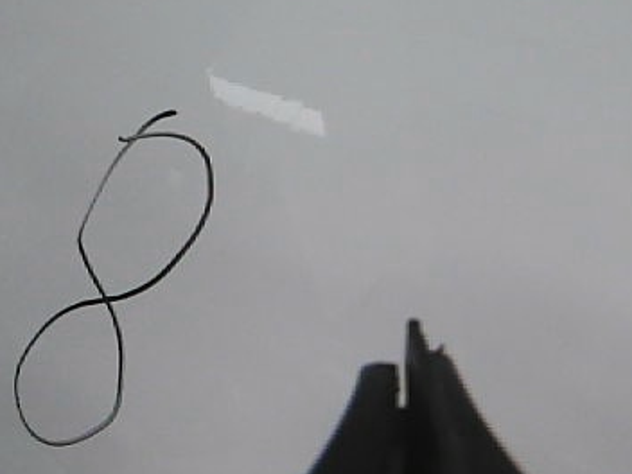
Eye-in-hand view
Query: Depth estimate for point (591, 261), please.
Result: The camera is 37.1 centimeters from point (591, 261).
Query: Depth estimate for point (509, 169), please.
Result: The camera is 39.1 centimeters from point (509, 169).
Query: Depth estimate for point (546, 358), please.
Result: The camera is 37.6 centimeters from point (546, 358).
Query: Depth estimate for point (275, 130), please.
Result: The camera is 44.8 centimeters from point (275, 130).
